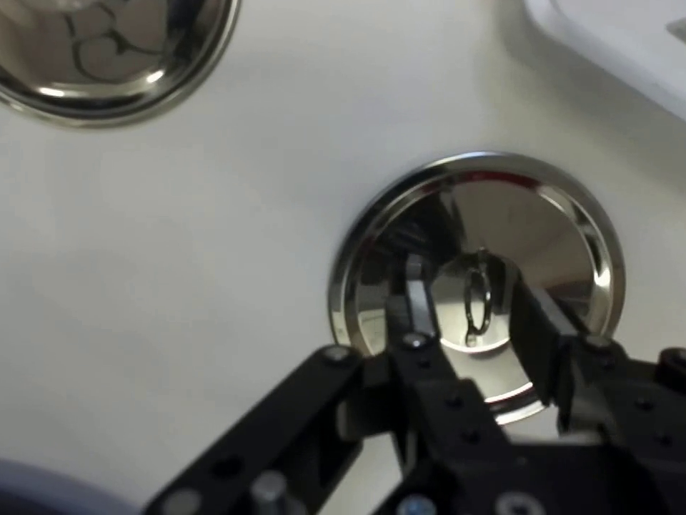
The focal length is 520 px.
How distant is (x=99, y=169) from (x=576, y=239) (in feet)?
0.515

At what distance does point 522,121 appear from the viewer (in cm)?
16.4

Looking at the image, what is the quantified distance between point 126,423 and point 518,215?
0.160 m

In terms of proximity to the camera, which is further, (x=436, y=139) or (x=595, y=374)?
(x=436, y=139)

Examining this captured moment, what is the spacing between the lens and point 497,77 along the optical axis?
0.160 meters

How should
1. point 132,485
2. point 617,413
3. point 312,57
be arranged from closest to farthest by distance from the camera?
point 617,413
point 312,57
point 132,485

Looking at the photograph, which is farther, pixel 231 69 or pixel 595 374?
pixel 231 69

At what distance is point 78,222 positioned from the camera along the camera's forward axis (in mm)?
178

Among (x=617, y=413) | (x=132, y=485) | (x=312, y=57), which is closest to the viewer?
(x=617, y=413)

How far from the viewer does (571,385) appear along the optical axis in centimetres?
12.5

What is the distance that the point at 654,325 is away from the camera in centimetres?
18.1

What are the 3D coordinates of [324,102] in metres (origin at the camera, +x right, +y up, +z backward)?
(-0.006, 0.048, -0.164)

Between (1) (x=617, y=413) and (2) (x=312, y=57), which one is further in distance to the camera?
(2) (x=312, y=57)

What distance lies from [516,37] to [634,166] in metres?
0.057

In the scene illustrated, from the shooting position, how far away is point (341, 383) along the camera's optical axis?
0.364 ft

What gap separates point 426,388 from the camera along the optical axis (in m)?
0.102

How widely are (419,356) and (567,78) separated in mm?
102

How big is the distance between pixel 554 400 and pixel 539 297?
31mm

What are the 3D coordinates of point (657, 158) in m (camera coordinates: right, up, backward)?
(0.103, 0.032, -0.165)

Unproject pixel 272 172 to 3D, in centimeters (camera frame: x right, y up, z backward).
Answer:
(-2.2, 2.8, -17.1)

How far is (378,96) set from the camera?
0.534 ft

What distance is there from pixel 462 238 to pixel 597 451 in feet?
0.302

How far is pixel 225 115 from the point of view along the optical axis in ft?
0.545
